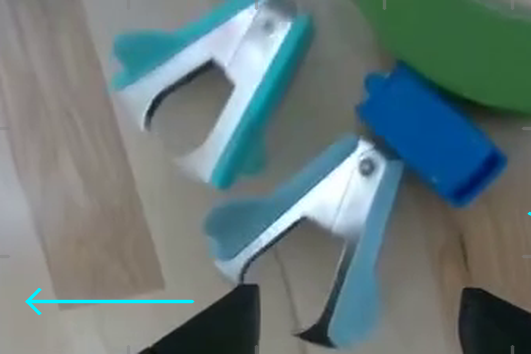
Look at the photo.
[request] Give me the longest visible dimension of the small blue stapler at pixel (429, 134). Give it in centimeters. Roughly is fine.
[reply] Approx. 4 cm
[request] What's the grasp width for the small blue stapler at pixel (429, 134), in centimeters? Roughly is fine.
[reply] Approx. 2 cm
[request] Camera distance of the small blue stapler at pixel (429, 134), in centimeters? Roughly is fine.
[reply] Approx. 12 cm
